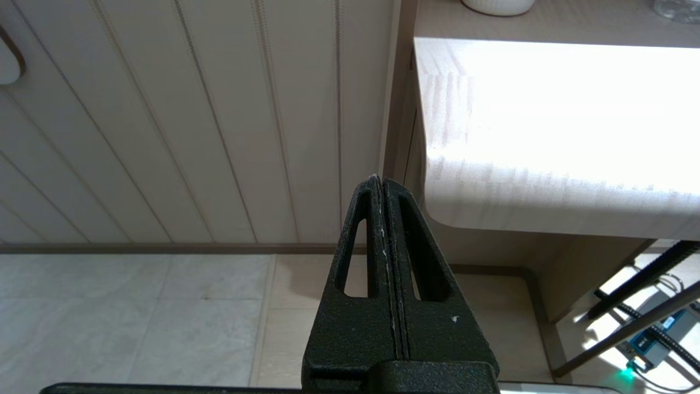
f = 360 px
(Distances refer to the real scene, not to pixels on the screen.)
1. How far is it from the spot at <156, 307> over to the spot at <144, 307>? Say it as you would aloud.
four centimetres
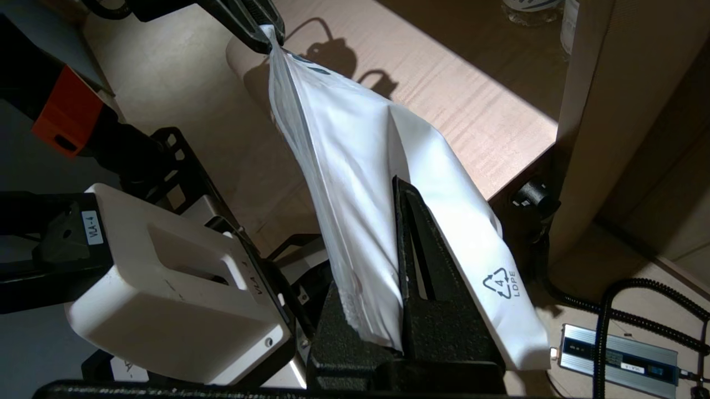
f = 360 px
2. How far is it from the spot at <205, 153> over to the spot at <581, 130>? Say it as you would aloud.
one hundred seventy-three centimetres
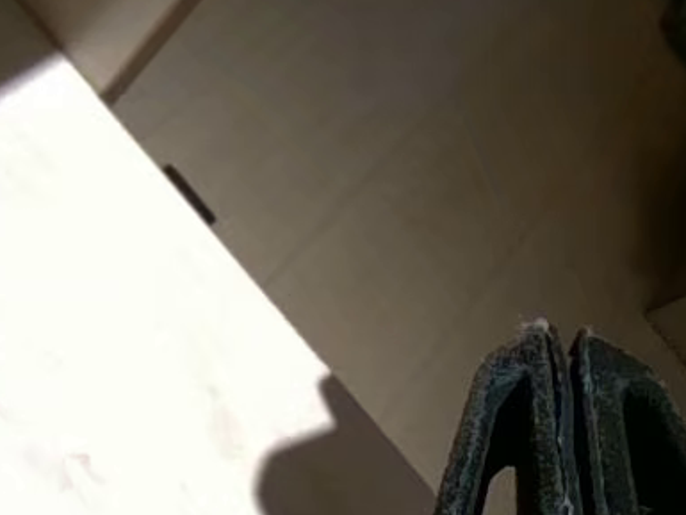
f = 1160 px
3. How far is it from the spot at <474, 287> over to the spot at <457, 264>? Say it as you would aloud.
four centimetres
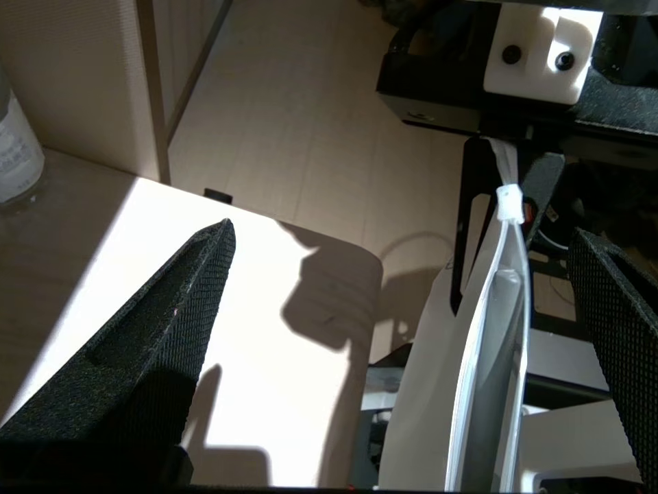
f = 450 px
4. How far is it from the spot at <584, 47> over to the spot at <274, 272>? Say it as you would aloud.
twenty-six centimetres
